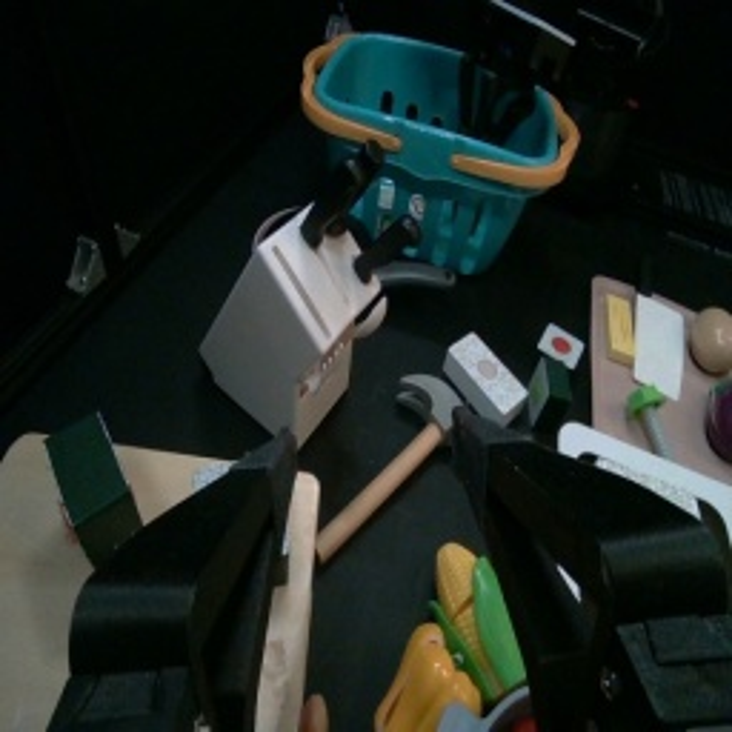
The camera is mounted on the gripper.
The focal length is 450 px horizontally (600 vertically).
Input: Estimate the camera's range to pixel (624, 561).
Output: Approximately 7.2 centimetres.
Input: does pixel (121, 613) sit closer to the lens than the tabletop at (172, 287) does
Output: Yep.
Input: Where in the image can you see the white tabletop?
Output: Not in frame.
